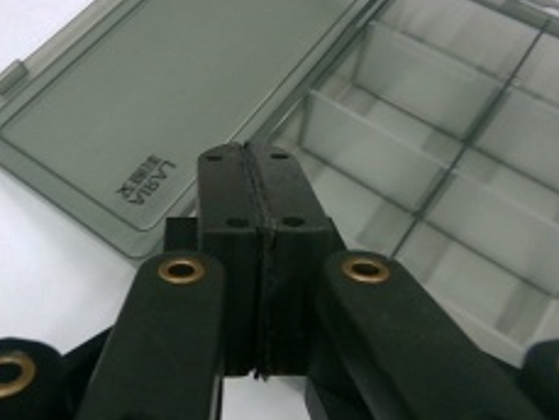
- Estimate the real-world distance between the spot at pixel (167,169) and the spot at pixel (374,194).
a: 5 cm
b: 10 cm
- b
- Which is farther away in this picture, the spot at pixel (257,228) or the spot at pixel (355,125)?
a: the spot at pixel (257,228)
b: the spot at pixel (355,125)
- b
- I want to know how far the spot at pixel (167,169) is from the camera.
a: 149 cm
b: 43 cm
c: 80 cm
d: 23 cm
- d
- Work out how far the spot at pixel (355,125) is from the spot at pixel (62,186).
a: 13 cm
b: 20 cm
- a
- Pick the farther one: the spot at pixel (164,84) or the spot at pixel (313,101).
a: the spot at pixel (313,101)
b: the spot at pixel (164,84)
- b
- Checking: how far is the spot at pixel (313,101) from the spot at pixel (164,84)?
a: 19 cm
b: 9 cm
- b
